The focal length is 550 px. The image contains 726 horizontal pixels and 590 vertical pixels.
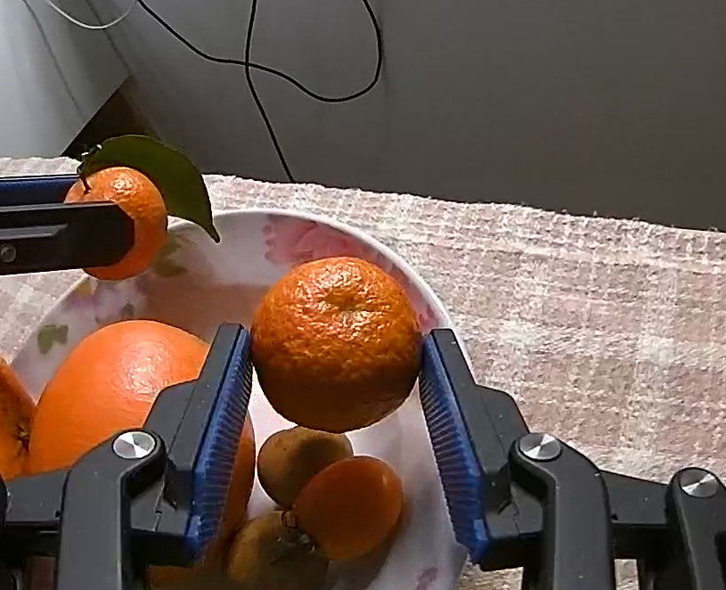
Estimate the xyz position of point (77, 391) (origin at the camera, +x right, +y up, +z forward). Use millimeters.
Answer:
(-70, -27, 123)

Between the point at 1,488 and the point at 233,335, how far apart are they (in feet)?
0.19

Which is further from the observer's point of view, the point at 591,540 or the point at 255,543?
the point at 255,543

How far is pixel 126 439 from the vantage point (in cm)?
8.0

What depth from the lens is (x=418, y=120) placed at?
0.55m

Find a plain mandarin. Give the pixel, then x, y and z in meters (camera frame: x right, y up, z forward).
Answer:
(338, 343), at (-0.005, -0.010, 0.109)

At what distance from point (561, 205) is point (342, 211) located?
1.396 ft

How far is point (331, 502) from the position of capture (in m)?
0.13

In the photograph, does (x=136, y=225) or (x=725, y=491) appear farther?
(x=136, y=225)

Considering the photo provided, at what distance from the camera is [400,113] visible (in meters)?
0.55

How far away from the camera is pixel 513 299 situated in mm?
185

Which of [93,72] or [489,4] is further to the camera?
[93,72]

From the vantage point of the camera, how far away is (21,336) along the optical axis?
24.2cm

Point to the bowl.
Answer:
(420, 299)

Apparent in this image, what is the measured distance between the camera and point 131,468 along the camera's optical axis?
0.244ft

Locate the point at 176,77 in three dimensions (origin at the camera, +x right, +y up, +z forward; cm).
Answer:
(-23.1, 26.4, 61.5)

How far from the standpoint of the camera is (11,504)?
2.68 inches

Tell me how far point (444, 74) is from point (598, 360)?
399 mm

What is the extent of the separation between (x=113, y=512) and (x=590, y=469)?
0.07 meters
